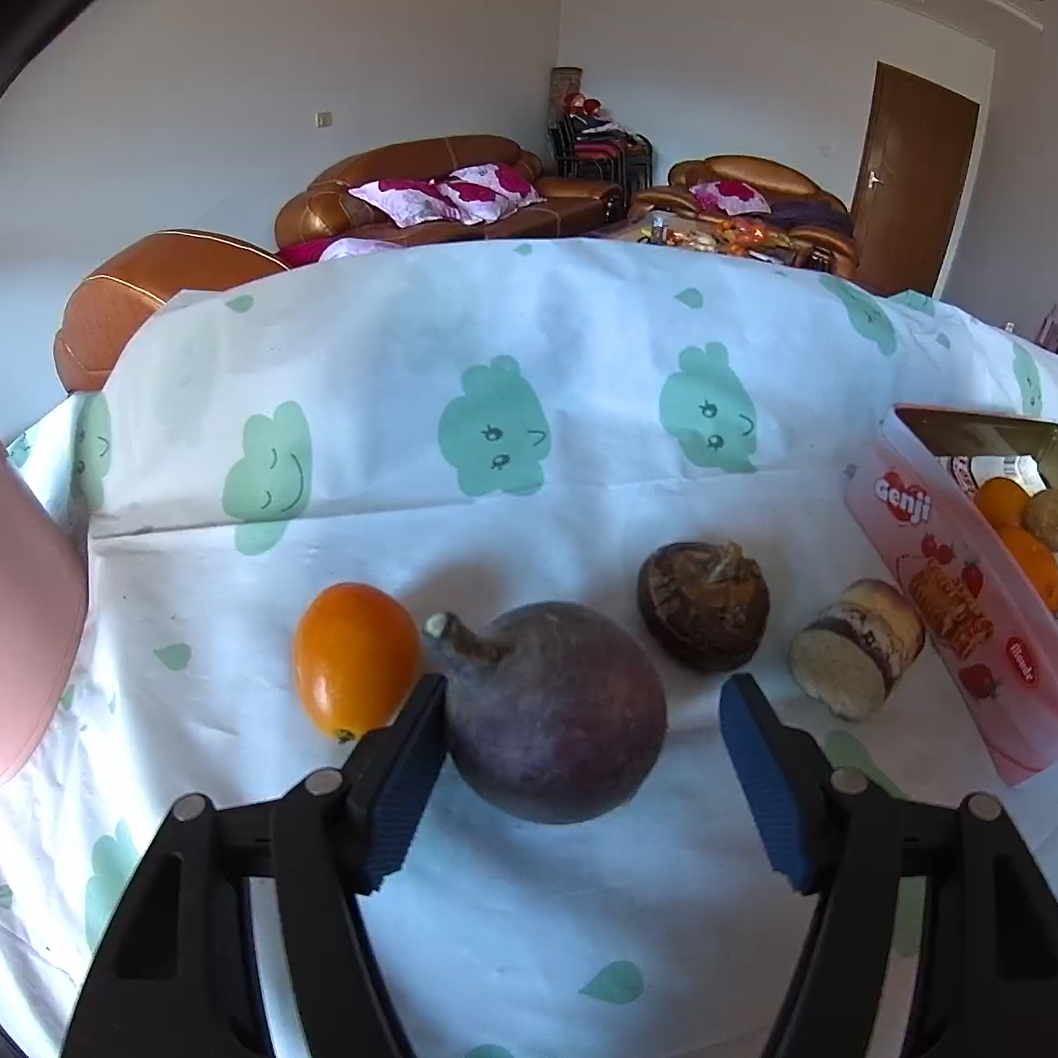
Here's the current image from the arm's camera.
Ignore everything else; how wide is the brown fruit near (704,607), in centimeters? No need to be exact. 4 centimeters.
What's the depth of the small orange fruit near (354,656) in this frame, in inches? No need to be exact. 4 inches.
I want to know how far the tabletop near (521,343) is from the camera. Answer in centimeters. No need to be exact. 20 centimeters.
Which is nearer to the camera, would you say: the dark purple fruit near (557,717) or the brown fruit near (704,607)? The dark purple fruit.
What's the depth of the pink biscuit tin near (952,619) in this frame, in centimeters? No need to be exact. 14 centimeters.
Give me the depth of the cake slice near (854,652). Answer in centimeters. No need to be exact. 11 centimeters.
